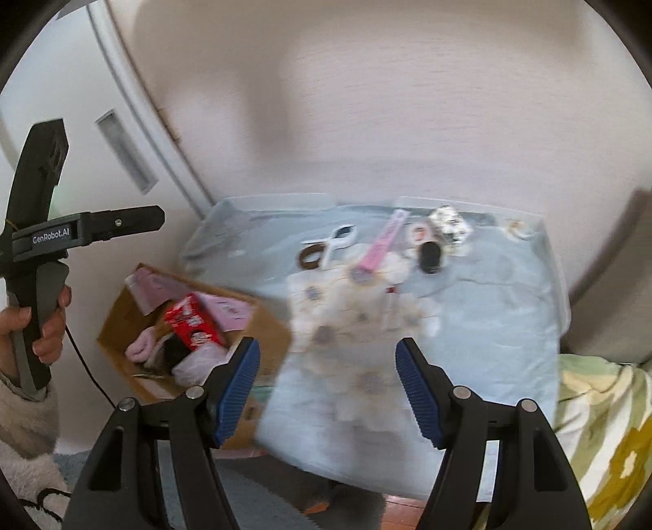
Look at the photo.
<question>Tell me the distance from the viewpoint to the spot at (509, 321). In centimeters, please.</question>
<answer>about 25.3 cm</answer>
<question>Pick the nearer of the spot at (203, 164) and the spot at (254, 76).</question>
<answer>the spot at (254, 76)</answer>
<question>What distance is the spot at (322, 464) from the camera at? In centimeters, please.</question>
<answer>about 21.5 cm</answer>
<question>How far away from the viewer does the spot at (420, 270) sit? In centimeters, please.</question>
<answer>about 32.9 cm</answer>
<question>The spot at (425, 239) and the spot at (197, 341): which of them is farther from the lens?</question>
<answer>the spot at (425, 239)</answer>
